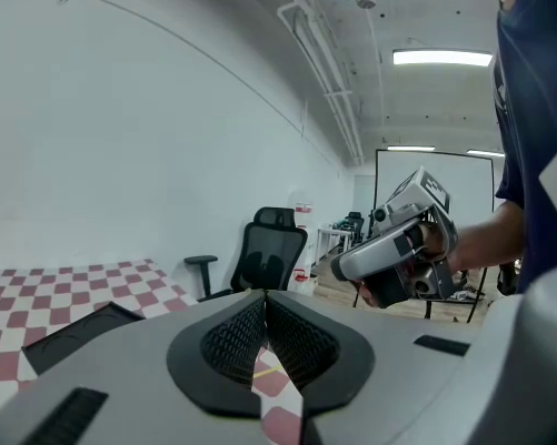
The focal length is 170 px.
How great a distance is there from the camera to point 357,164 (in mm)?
4498

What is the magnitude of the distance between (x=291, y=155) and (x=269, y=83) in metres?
0.854

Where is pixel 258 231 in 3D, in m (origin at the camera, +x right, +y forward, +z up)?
(-0.158, 1.328, -0.072)

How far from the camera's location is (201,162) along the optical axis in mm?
956

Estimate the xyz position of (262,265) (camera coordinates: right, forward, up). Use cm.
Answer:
(-11.0, 120.4, -31.7)

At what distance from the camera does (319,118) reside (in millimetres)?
2630

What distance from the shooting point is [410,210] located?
0.183m

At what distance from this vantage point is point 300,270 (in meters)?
1.551

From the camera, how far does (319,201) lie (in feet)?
9.626

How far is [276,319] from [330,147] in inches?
146.31

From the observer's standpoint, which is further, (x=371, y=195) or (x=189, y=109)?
(x=371, y=195)

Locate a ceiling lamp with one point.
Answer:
(444,57)

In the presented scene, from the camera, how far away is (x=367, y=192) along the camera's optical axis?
4.418m

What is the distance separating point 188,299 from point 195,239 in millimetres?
555

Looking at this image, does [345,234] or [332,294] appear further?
[345,234]

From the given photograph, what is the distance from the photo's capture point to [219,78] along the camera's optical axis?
916 millimetres

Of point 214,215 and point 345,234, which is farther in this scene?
point 345,234

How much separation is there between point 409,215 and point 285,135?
184.8cm
